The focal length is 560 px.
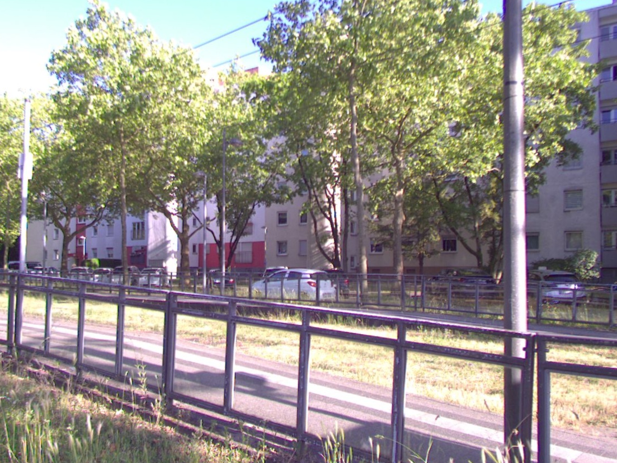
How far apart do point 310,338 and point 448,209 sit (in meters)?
26.5

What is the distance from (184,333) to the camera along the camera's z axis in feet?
37.8

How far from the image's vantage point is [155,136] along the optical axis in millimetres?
30073

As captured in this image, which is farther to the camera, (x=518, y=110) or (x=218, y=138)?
(x=218, y=138)

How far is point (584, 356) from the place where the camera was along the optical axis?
8988mm

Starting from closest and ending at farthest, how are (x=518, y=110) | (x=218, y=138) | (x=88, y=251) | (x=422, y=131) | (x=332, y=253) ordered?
(x=518, y=110)
(x=422, y=131)
(x=218, y=138)
(x=332, y=253)
(x=88, y=251)

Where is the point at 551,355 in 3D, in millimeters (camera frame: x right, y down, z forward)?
(3770, 1896, 9075)

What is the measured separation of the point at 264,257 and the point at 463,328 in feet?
140

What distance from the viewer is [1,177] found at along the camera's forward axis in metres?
38.8

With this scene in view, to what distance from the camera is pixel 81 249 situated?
6871cm

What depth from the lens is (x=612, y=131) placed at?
3956 centimetres

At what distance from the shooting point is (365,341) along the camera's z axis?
9845 millimetres

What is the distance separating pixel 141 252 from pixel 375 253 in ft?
81.9

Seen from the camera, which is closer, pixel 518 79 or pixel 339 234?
pixel 518 79

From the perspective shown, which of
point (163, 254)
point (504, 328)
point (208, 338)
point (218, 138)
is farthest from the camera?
point (163, 254)

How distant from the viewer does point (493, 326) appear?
12070 millimetres

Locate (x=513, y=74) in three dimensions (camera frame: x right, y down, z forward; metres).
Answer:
(1.07, -0.80, 3.10)

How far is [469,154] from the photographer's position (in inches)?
1204

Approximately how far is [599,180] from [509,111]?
41.1 metres

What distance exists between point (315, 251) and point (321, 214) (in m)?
2.97

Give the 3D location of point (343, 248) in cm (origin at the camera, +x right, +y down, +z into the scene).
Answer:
(277, 138, 4675)

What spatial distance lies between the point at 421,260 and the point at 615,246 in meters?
12.6

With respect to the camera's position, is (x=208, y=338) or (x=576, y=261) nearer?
(x=208, y=338)
